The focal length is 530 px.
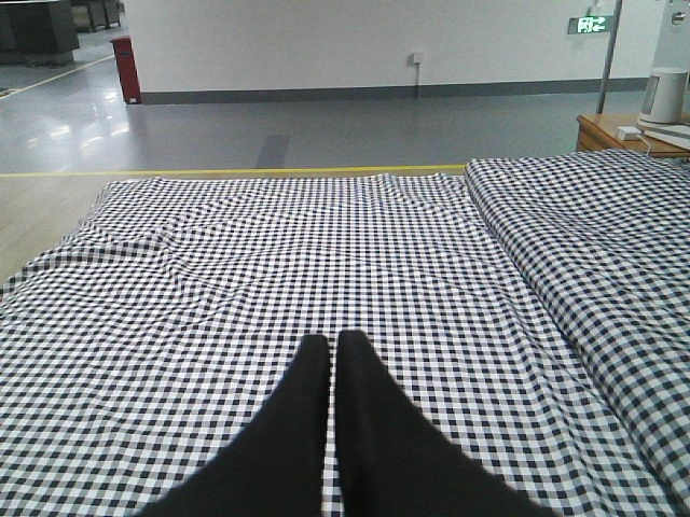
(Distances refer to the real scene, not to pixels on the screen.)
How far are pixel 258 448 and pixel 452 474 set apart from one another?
0.087ft

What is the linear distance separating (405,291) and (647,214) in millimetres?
507

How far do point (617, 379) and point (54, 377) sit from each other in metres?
0.762

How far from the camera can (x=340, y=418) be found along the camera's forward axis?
103 millimetres

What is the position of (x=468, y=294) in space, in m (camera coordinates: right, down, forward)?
(0.242, 0.105, 0.954)

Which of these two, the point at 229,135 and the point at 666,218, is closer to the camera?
the point at 666,218

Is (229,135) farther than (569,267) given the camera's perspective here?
Yes

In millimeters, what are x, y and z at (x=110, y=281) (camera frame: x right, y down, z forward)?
(-426, 88, 1027)

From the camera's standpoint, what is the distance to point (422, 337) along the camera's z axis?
0.846m

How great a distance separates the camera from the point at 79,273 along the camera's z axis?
1047 mm

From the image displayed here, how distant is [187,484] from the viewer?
0.236 ft

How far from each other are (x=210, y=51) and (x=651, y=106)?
358.1 cm

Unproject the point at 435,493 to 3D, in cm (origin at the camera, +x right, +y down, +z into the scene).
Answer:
(1.2, 3.0, 6.1)

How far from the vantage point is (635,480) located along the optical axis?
60.0cm

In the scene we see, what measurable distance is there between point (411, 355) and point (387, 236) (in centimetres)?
40.9

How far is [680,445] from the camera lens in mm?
577

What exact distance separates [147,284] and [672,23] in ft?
6.106

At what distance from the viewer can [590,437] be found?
25.91 inches

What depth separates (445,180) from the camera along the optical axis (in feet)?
4.780

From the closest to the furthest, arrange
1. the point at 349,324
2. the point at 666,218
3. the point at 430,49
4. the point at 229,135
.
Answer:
the point at 349,324
the point at 666,218
the point at 229,135
the point at 430,49

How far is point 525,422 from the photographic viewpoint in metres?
0.679

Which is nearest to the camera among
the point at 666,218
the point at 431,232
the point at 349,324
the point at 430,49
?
the point at 349,324
